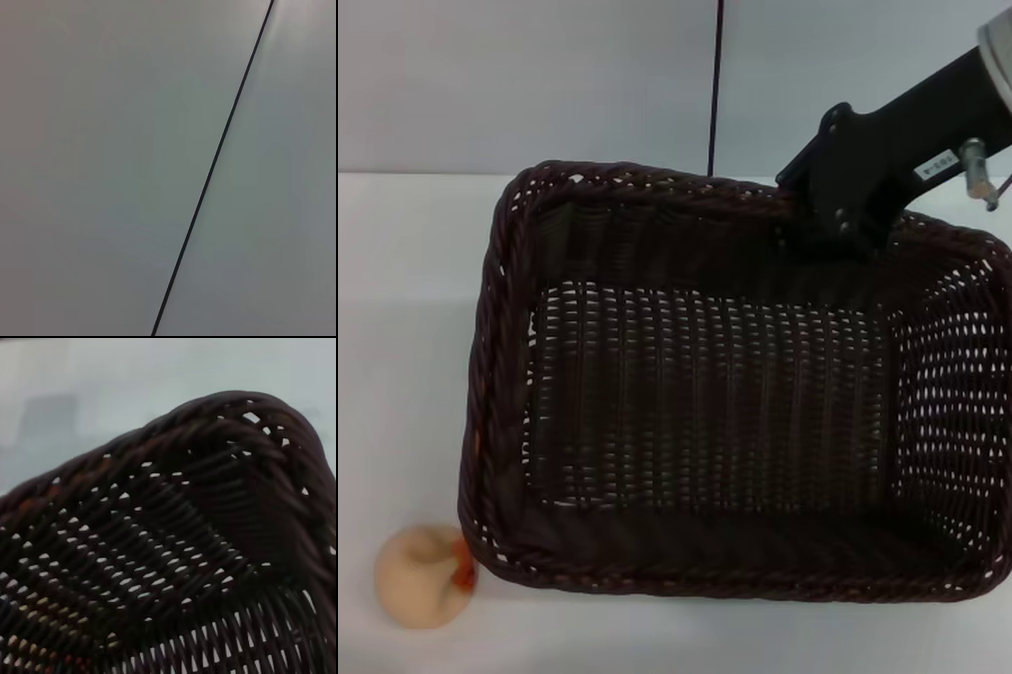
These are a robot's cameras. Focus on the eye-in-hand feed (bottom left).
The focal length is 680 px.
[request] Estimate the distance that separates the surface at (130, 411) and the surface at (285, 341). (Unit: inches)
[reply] Estimated: 6.9 in.
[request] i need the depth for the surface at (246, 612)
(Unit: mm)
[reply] I'd say 392 mm.
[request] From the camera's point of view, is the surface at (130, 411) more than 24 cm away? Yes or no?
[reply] yes
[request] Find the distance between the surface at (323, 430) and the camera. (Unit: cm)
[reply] I'd estimate 55.0 cm.
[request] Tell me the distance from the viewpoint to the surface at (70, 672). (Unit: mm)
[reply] I'd say 397 mm.
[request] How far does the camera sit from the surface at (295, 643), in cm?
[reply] 36.9 cm or so.
